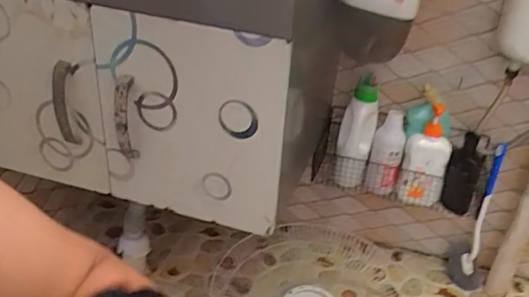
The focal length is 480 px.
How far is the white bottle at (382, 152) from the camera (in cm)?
100.0
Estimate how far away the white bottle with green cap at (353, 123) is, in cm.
102.2
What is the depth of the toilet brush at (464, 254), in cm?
109.2
